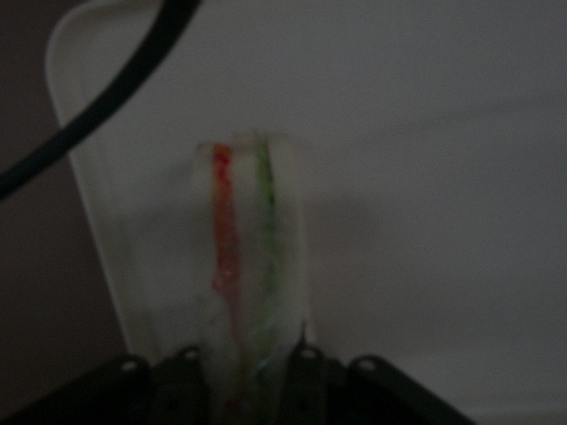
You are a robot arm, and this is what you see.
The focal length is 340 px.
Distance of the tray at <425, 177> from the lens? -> approx. 17.7 cm
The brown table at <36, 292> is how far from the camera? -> approx. 21.8 cm
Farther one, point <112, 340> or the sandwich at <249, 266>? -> point <112, 340>
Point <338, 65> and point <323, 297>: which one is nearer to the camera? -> point <338, 65>
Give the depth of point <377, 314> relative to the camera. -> approx. 19.6 cm
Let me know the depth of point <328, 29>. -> approx. 16.5 cm
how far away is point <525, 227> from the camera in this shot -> approx. 17.7 cm
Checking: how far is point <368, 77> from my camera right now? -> approx. 16.8 cm
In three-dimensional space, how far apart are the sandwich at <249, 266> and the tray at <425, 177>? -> approx. 10.7 cm
